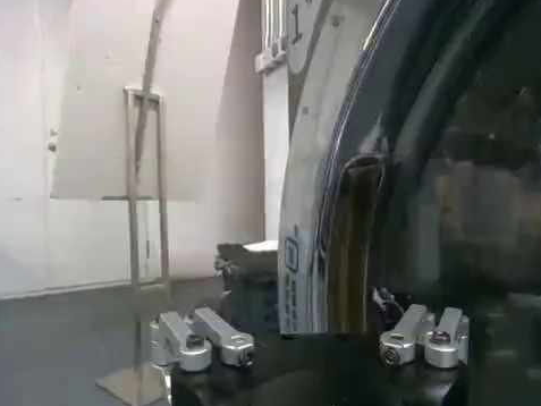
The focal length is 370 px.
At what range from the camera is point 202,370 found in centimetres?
13.1

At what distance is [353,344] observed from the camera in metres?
0.15

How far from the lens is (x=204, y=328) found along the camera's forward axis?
150 millimetres

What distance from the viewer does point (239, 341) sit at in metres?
0.14

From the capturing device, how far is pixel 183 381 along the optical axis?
0.405ft
